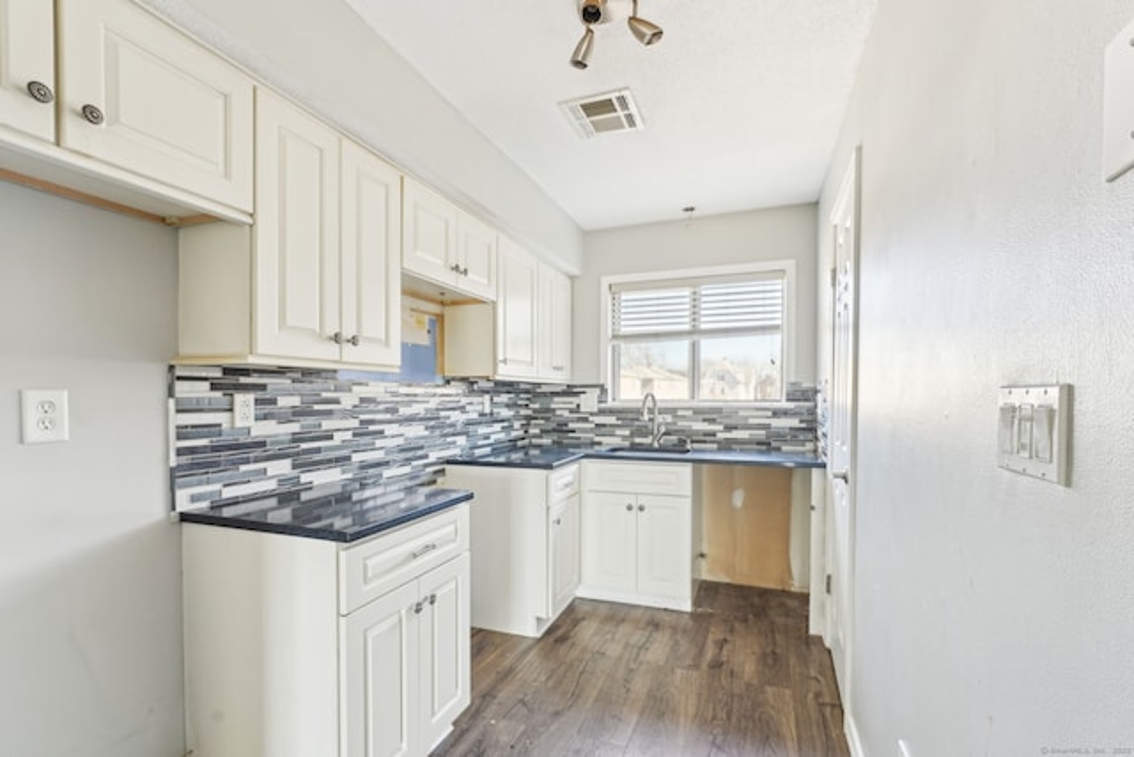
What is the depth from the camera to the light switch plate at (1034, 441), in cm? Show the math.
Edge pixels: (1034, 384), (1035, 479)
True span across the view ≈ 11.7 cm
Span in pixels = √((1035 − 1034)² + (479 − 384)²) = 95 px
Focal length ≈ 500 px
Depth = focal length × true span ÷ span in pixels = 500 × 11.7 ÷ 95 = 61.6 cm
